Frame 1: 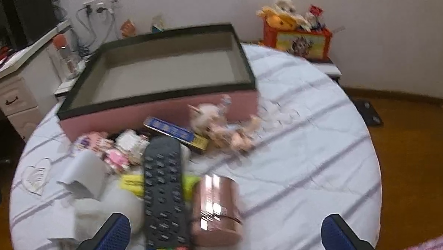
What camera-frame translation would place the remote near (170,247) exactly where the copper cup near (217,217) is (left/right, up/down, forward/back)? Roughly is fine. Right: 4 cm / up: 3 cm / back: 0 cm.
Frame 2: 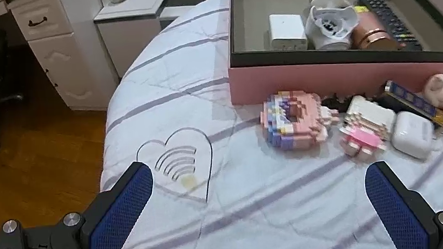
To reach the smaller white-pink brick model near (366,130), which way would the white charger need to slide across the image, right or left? Right.
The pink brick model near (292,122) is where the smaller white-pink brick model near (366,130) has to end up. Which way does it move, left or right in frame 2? Left.
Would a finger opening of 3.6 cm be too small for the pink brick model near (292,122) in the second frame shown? Yep.
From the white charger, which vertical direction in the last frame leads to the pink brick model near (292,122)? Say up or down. Down.
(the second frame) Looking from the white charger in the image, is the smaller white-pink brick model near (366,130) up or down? Down.
